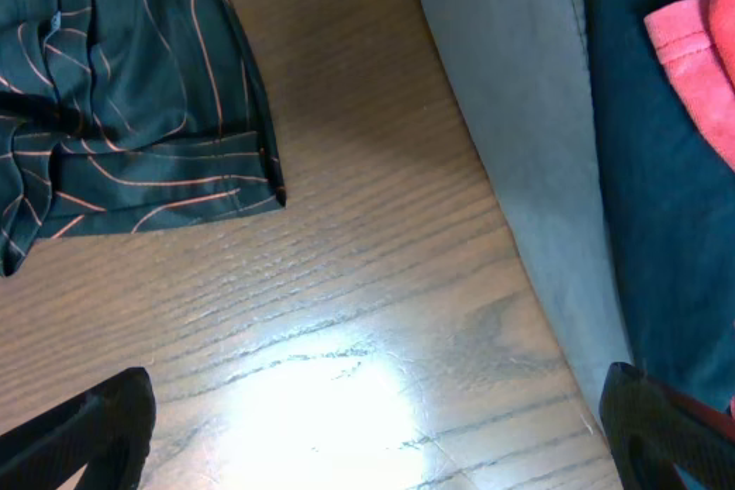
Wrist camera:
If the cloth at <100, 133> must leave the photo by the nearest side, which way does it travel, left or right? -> left
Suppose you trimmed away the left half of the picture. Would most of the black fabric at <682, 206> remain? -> yes
